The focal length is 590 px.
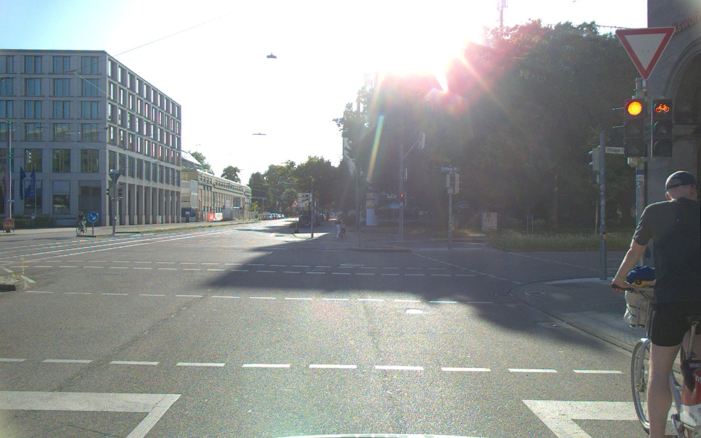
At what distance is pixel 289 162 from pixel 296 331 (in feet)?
235

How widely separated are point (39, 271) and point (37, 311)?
22.9ft

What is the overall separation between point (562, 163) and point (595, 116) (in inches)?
164

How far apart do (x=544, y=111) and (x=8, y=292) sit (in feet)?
126

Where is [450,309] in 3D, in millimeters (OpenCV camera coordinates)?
(1652, 1567, 10318)

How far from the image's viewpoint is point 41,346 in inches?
269

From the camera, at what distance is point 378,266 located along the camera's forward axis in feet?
60.3

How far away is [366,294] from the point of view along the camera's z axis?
12.1 metres

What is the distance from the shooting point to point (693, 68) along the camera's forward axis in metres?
13.1

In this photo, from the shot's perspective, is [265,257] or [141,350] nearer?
[141,350]

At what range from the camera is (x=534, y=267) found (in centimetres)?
1831

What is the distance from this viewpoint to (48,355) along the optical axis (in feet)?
21.3

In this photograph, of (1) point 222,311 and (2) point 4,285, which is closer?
(1) point 222,311

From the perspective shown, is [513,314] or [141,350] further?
[513,314]

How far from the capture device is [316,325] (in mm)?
8527

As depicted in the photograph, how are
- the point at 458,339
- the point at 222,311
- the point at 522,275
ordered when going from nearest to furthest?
the point at 458,339, the point at 222,311, the point at 522,275

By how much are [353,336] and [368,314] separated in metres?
1.97

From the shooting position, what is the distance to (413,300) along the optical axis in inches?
446

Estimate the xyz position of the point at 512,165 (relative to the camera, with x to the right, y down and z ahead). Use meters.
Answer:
(11.12, -3.37, 42.08)

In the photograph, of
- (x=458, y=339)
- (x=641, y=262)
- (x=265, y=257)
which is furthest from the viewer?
(x=265, y=257)

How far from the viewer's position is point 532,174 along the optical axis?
50.9 metres

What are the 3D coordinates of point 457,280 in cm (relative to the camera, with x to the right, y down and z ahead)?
(258, 158, 1501)

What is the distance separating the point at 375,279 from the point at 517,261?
7.21 m
